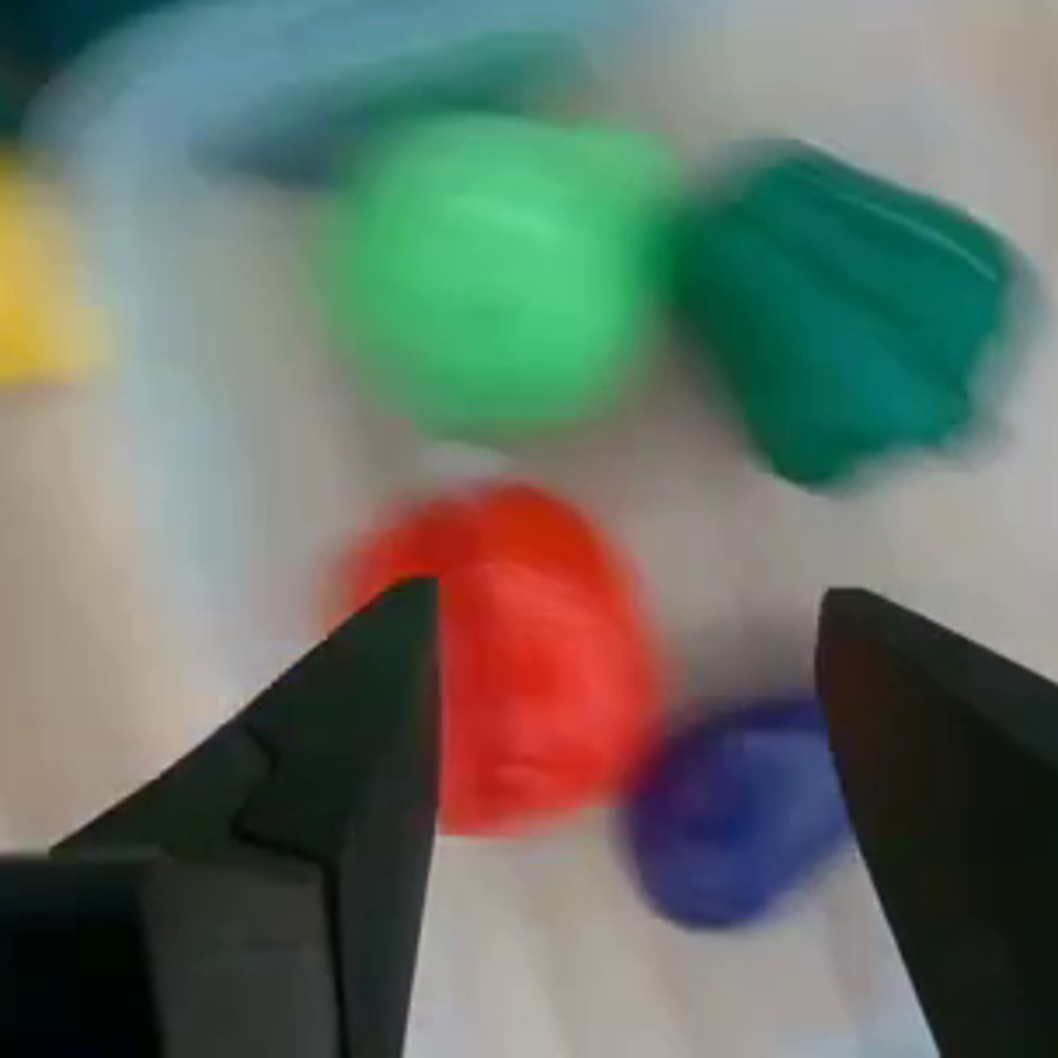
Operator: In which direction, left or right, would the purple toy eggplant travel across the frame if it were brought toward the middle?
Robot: left
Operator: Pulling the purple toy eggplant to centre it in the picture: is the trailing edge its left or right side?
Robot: right
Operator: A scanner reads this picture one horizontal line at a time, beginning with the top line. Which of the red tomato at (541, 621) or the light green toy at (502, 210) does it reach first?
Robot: the light green toy
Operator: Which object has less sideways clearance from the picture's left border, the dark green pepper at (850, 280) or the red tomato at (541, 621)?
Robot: the red tomato
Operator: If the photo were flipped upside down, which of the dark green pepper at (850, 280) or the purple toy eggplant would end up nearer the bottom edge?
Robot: the dark green pepper
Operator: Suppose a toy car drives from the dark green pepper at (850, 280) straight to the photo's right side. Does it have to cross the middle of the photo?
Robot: no
